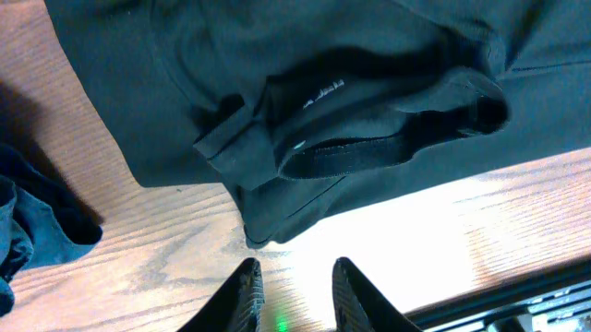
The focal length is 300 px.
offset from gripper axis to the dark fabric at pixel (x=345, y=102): Right 3.1 centimetres, up 2.5 centimetres.
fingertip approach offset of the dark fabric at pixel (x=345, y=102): 11.7 centimetres.
